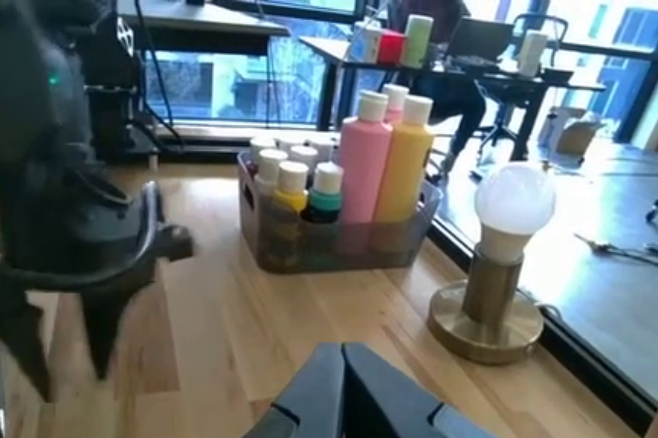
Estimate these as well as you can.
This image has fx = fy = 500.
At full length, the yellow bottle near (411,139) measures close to 4.9in.
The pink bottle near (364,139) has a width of 1.8in.
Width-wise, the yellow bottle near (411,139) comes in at 1.6in.
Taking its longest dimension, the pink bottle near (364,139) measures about 4.9in.
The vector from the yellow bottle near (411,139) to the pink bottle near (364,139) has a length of 1.9in.
